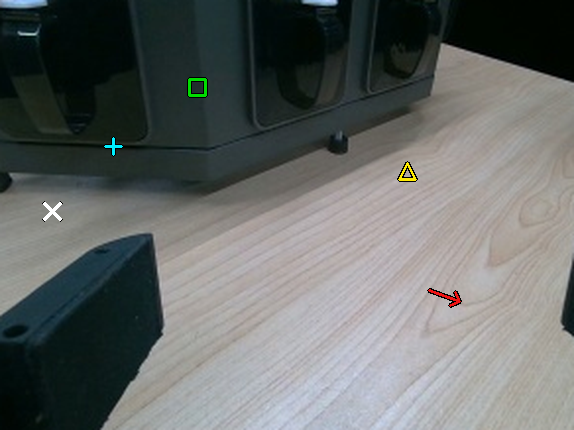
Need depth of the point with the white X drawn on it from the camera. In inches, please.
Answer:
Relative to the camera, the point with the white X drawn on it sits at a depth of 10.9 inches.
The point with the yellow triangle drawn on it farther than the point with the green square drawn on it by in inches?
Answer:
The depth offset of the point with the yellow triangle drawn on it relative to the point with the green square drawn on it is 4.2 inches.
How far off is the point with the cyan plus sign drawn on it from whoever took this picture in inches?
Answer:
Relative to the camera, the point with the cyan plus sign drawn on it sits at a depth of 10.7 inches.
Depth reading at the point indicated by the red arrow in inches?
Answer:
Along the camera's viewing axis, the point indicated by the red arrow is 9.0 inches out.
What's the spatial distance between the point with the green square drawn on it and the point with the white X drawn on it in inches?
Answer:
Straight-line distance, the point with the green square drawn on it to the point with the white X drawn on it: 4.8 inches.
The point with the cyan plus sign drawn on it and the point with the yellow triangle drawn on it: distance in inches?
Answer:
The real-world distance between the point with the cyan plus sign drawn on it and the point with the yellow triangle drawn on it is approximately 8.8 inches.
